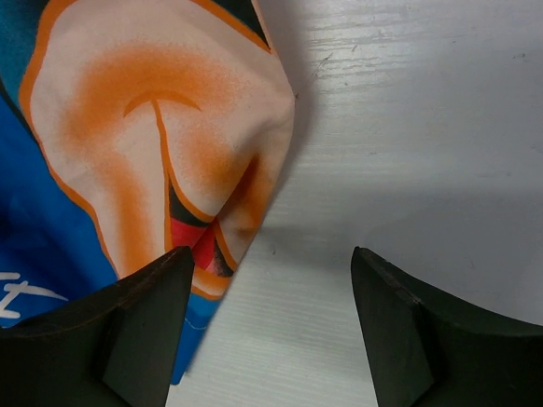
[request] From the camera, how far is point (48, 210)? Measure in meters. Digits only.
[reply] 0.186
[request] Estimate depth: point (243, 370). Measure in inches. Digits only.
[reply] 7.6
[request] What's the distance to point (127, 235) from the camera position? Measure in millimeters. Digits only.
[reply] 165
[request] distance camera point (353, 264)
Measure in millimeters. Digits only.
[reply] 146
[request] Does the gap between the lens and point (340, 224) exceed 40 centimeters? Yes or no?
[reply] no
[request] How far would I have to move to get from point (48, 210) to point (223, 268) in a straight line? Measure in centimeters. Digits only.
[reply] 9.7
